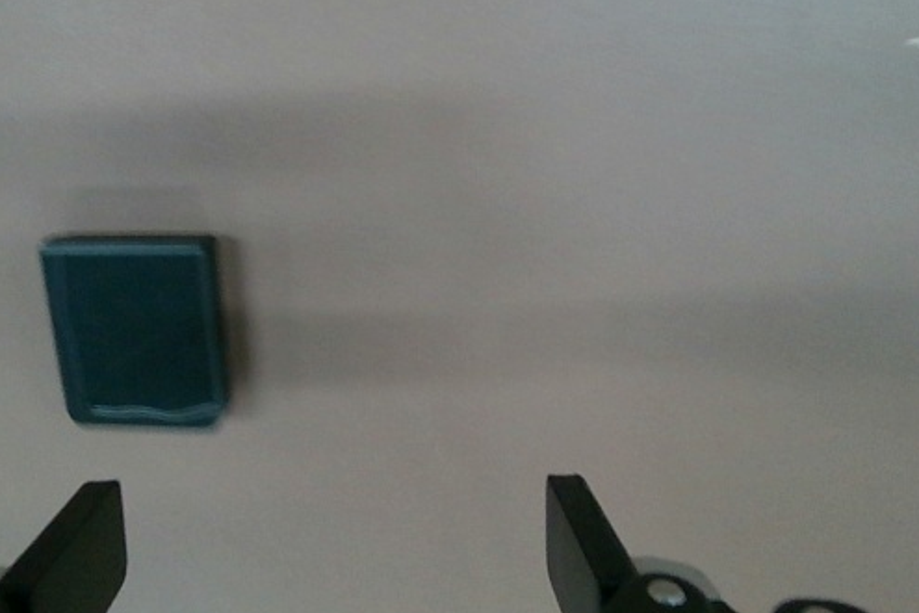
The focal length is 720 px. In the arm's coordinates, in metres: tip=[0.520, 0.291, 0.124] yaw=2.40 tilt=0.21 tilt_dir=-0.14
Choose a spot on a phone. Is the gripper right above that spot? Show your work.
Phone: pixel (134, 327)
Where the gripper would land: (408, 305)
Gap right in the picture: about -0.109 m
Gap up in the picture: about -0.007 m
Picture right, in the arm's axes = (cos(yaw), sin(yaw)) = (cos(2.40), sin(2.40)) = (-0.737, 0.675)
Picture up, in the arm's axes = (-sin(yaw), cos(yaw)) = (-0.675, -0.737)
Move = gap right * picture right + gap up * picture up = -0.109 * (-0.737, 0.675) + (-0.007) * (-0.675, -0.737) = (0.085, -0.068) m
Goal = tip + move = (0.520, 0.291) + (0.085, -0.068) = (0.605, 0.223) m
Distance to move = sqrt(0.085^2 + (-0.068)^2) = 0.109 m
Lined up (within 0.02 m)? 0.109 >= 0.02, so no
